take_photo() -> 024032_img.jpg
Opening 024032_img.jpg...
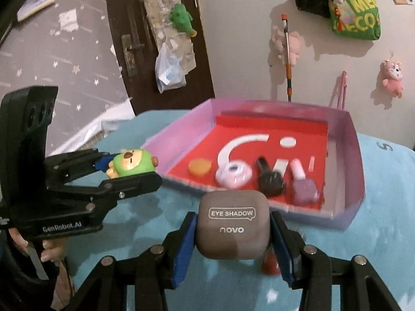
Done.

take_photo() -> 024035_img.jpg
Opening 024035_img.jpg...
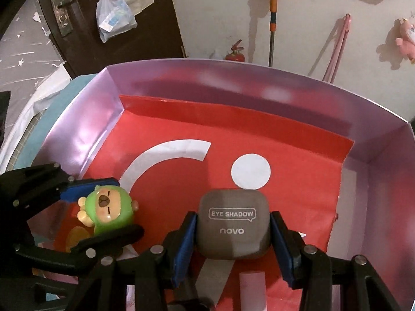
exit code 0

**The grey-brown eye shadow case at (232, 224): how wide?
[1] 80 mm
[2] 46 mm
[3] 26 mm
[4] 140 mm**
2

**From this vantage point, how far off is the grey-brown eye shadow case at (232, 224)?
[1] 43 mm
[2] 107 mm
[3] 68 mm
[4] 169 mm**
2

